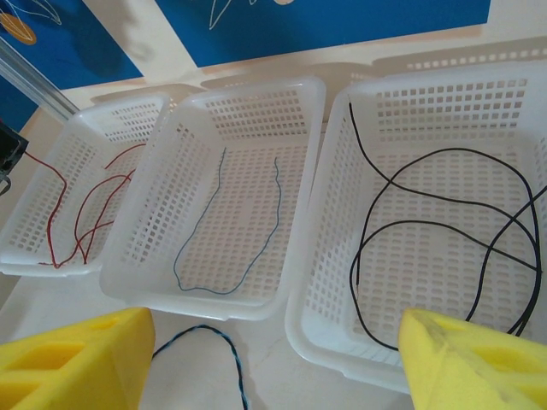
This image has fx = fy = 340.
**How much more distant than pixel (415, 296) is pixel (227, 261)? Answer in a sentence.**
The front-to-back separation from pixel (415, 296) back to pixel (227, 261) is 115 mm.

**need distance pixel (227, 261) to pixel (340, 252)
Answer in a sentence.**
The actual distance between pixel (227, 261) and pixel (340, 252) is close to 174 mm.

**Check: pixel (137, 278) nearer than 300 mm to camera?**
No

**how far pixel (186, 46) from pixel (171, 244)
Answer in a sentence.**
Going straight from pixel (186, 46) to pixel (171, 244) covers 316 mm.

